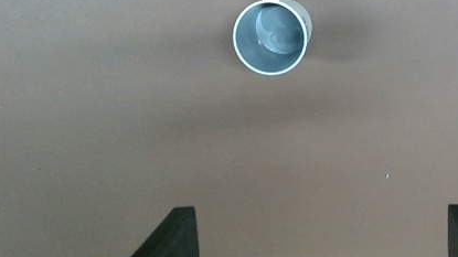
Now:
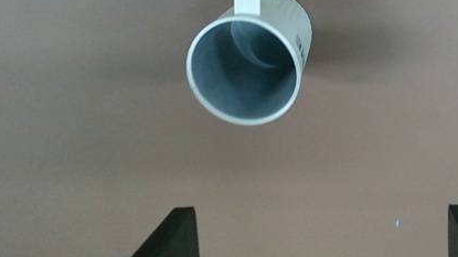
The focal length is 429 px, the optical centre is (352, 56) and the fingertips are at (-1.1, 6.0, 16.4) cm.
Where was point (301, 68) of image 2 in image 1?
[307, 40]
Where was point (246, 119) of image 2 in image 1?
[267, 72]
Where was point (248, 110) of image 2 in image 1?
[269, 66]
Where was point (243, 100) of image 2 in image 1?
[266, 60]
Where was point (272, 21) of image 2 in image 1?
[287, 3]
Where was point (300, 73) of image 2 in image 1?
[306, 42]
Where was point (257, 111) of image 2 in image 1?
[275, 67]
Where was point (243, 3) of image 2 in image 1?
out of view
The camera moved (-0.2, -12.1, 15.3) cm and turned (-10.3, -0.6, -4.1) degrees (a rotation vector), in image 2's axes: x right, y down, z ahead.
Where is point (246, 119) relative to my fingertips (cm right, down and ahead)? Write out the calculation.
Same point in image 1: (267, 72)
Lens distortion: small
Without the rotation = (267, 72) rotated by (10.3, 0.6, 4.1) degrees = (273, -11)
Parallax in y = -11 - 119 = -130 px
Pixels from centre = -11 - 56 = -67 px
Depth = (focal length * move down - pixels from centre * move ahead) / parallax = (429 * (-12.1) - (-67) * 15.3) / (-130) = (-5190.9 - (-1025.1)) / (-130) = -4165.8 / (-130) = 32.0 cm
Right of the camera = (x - centre x) * depth / focal length = (246 - 352) * 32.0 / 429 = -7.9 cm
Down from the camera = (y - centre y) * depth / focal length = (119 - 56) * 32.0 / 429 = 4.7 cm
From the fingertips = (right, down, depth) - fingertips = (-7.9, 4.7, 32.0) - (-1.1, 6.0, 16.4) = (-6.8, -1.3, 15.6) cm
If I closed now, would that point be between the fingertips? no
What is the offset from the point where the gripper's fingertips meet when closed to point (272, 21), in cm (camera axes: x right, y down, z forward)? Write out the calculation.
Same point in image 1: (287, 3)
Lens distortion: small
Without the rotation = (287, 3) rotated by (10.3, 0.6, 4.1) degrees = (296, -82)
Parallax in y = -82 - 21 = -103 px
Pixels from centre = -82 - 56 = -138 px
Depth = (focal length * move down - pixels from centre * move ahead) / parallax = (429 * (-12.1) - (-138) * 15.3) / (-103) = (-5190.9 - (-2111.4)) / (-103) = -3079.5 / (-103) = 29.9 cm
Right of the camera = (x - centre x) * depth / focal length = (272 - 352) * 29.9 / 429 = -5.6 cm
Down from the camera = (y - centre y) * depth / focal length = (21 - 56) * 29.9 / 429 = -2.4 cm
From the fingertips = (right, down, depth) - fingertips = (-5.6, -2.4, 29.9) - (-1.1, 6.0, 16.4) = (-4.5, -8.4, 13.5) cm
If I closed now, would that point be between the fingertips? no
